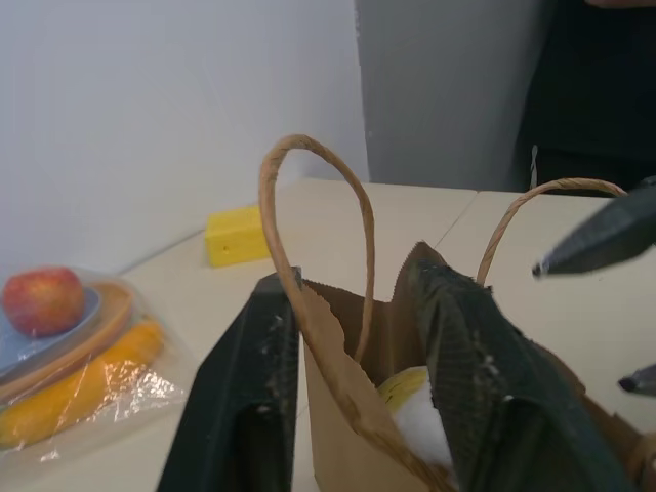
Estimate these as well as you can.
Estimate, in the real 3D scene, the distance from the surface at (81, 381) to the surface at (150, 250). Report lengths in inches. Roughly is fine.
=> Around 14 in, point to point.
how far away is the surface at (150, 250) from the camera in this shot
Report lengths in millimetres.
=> Roughly 660 mm from the viewpoint.
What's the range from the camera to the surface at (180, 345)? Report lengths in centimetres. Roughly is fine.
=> Estimated at 43 cm.
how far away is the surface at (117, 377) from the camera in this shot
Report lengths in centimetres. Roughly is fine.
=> Around 34 cm.
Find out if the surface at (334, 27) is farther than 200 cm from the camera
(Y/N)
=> N
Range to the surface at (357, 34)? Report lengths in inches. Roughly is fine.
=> Looks like 41 in.
